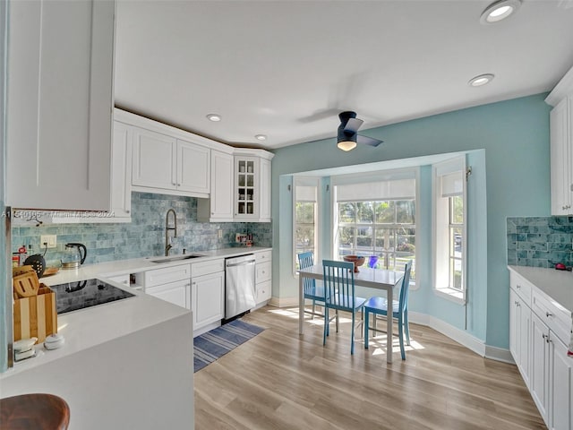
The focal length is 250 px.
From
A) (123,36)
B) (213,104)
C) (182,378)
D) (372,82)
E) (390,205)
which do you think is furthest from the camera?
(390,205)

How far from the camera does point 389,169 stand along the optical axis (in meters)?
3.61

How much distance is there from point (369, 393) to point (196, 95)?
2960 mm

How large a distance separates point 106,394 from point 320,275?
7.35ft

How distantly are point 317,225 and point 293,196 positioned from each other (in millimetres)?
616

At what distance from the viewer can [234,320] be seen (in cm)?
349

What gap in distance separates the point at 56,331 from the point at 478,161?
3477mm

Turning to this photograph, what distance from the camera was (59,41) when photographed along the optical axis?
0.86 meters

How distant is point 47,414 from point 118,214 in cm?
228

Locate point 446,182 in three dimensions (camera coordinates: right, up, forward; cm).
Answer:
(196, 40, 312)

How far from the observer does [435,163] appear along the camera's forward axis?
126 inches

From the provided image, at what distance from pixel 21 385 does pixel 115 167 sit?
2195 mm

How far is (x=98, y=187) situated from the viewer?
958mm

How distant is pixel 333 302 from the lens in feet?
9.34

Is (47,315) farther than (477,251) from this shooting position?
No

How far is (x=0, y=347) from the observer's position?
0.76m

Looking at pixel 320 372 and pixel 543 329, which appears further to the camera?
pixel 320 372

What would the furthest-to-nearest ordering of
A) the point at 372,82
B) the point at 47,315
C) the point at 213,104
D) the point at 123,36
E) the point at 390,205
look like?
the point at 390,205
the point at 213,104
the point at 372,82
the point at 123,36
the point at 47,315

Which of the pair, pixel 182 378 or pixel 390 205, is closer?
pixel 182 378

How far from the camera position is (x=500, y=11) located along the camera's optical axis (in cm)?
140

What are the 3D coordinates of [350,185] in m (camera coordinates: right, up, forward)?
(1.00, 0.45, 3.95)

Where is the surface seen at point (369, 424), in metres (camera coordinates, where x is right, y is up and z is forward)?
(0.56, -1.42, 1.72)

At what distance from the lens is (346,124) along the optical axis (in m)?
2.50
